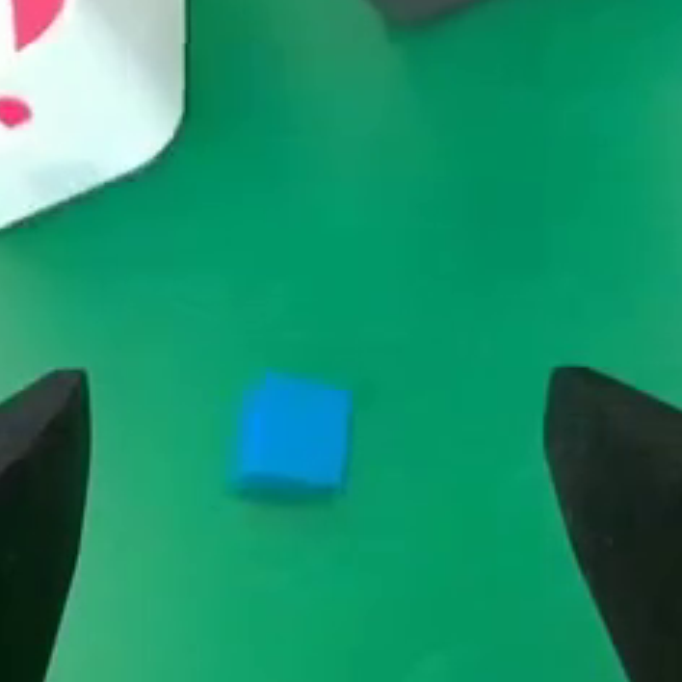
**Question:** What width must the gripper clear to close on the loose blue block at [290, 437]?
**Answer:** About 3.3 cm across.

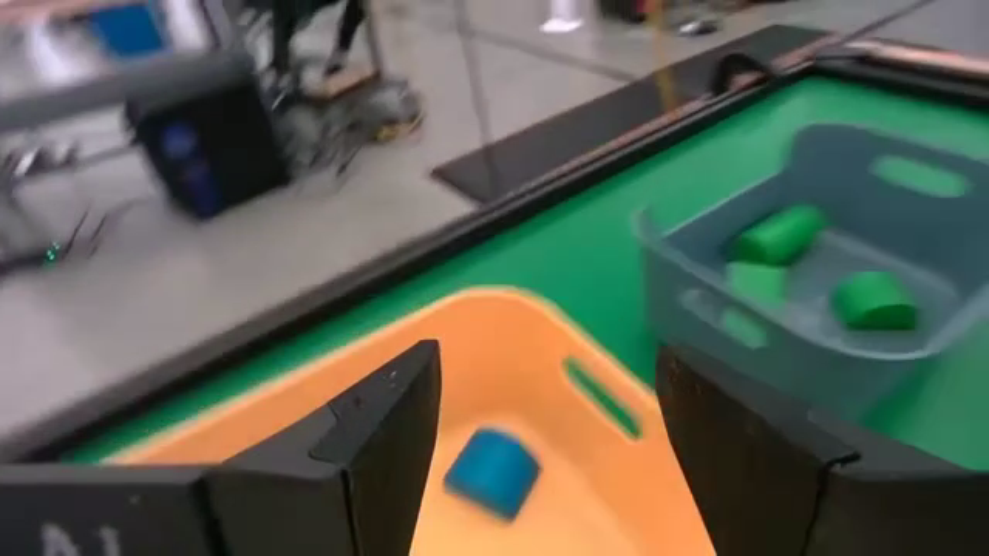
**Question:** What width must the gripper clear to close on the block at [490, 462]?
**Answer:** About 3.9 cm across.

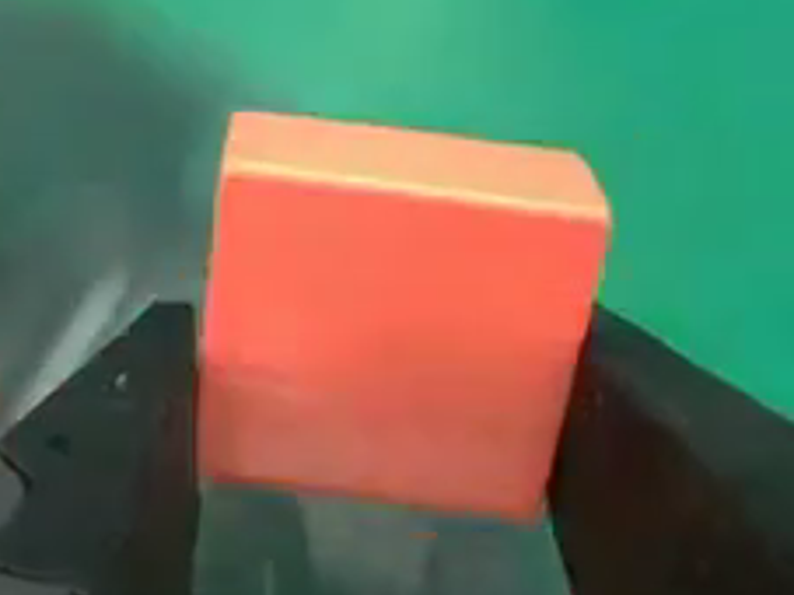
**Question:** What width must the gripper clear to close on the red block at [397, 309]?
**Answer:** About 3.0 cm across.

